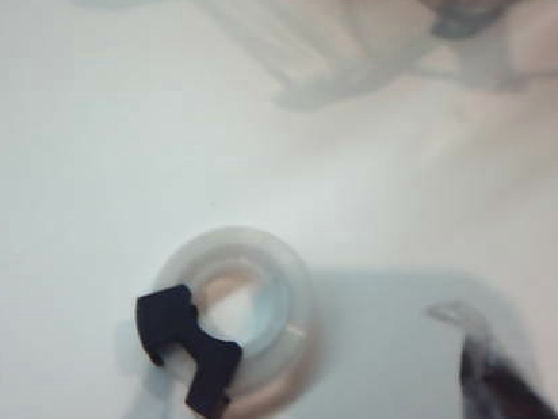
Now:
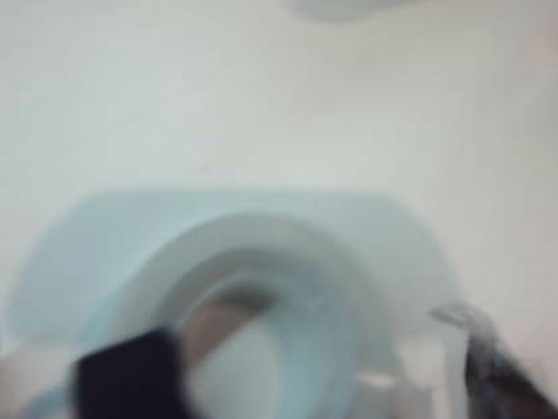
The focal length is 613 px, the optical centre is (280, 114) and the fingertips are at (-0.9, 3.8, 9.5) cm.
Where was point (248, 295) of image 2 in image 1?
[236, 273]
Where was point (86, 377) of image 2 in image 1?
[142, 306]
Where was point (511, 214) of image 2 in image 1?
[412, 231]
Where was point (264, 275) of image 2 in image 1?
[243, 262]
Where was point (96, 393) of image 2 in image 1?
[148, 313]
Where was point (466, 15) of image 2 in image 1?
[394, 102]
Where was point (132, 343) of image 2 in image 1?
[166, 291]
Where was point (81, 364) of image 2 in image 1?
[139, 299]
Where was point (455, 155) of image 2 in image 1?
[379, 193]
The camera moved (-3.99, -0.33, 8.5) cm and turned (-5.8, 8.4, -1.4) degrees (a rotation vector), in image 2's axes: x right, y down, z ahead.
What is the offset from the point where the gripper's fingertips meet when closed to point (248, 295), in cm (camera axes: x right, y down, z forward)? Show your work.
In image 1: (236, 273)
Lens distortion: small
With the camera's turn undone = (236, 273) rotated by (5.8, -8.4, 1.4) degrees = (143, 209)
Shift in x = 143 - 248 = -105 px
Pixels from centre = 143 - 280 = -137 px
Depth = (focal length × move right - pixels from centre × move ahead) / shift = (613 × (-3.99) - (-137) × 8.5) / (-105) = (-2445.87 - (-1164.5)) / (-105) = -1281.37 / (-105) = 12.2 cm
Right of the camera = (x - centre x) × depth / focal length = (248 - 280) × 12.2 / 613 = -0.6 cm
Down from the camera = (y - centre y) × depth / focal length = (295 - 114) × 12.2 / 613 = 3.6 cm
From the fingertips = (right, down, depth) - fingertips = (-0.6, 3.6, 12.2) - (-0.9, 3.8, 9.5) = (0.3, -0.2, 2.7) cm
Would closing now pinch that exact spot? no
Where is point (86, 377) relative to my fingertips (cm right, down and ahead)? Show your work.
In image 1: (142, 306)
Lens distortion: small
With the camera's turn undone = (142, 306) rotated by (5.8, -8.4, 1.4) degrees = (45, 242)
Shift in y = 242 - 377 = -135 px
Pixels from centre = 242 - 114 = 128 px
Depth = (focal length × move down - pixels from centre × move ahead) / shift = (613 × (-0.33) - 128 × 8.5) / (-135) = (-202.29 - 1088) / (-135) = -1290.29 / (-135) = 9.6 cm
Right of the camera = (x - centre x) × depth / focal length = (86 - 280) × 9.6 / 613 = -3.0 cm
Down from the camera = (y - centre y) × depth / focal length = (377 - 114) × 9.6 / 613 = 4.1 cm
From the fingertips = (right, down, depth) - fingertips = (-3.0, 4.1, 9.6) - (-0.9, 3.8, 9.5) = (-2.1, 0.3, 0.1) cm
Would closing now pinch that exact spot? maybe
